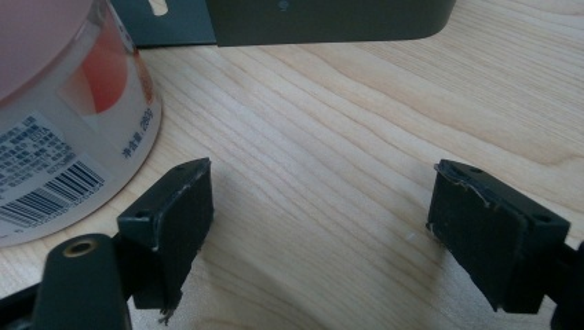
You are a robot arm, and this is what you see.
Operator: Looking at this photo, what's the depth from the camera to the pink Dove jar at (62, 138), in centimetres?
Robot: Approximately 7.9 cm.
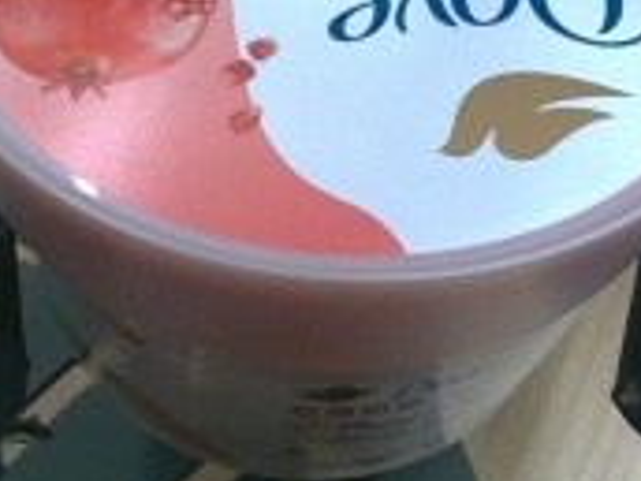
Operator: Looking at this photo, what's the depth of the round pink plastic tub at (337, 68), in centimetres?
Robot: Approximately 7.3 cm.
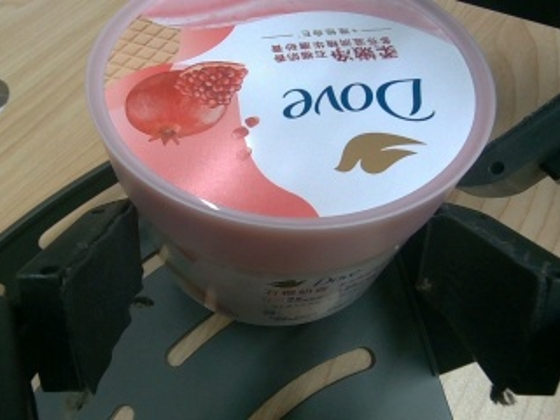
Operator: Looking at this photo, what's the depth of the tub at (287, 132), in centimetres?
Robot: Approximately 7.4 cm.
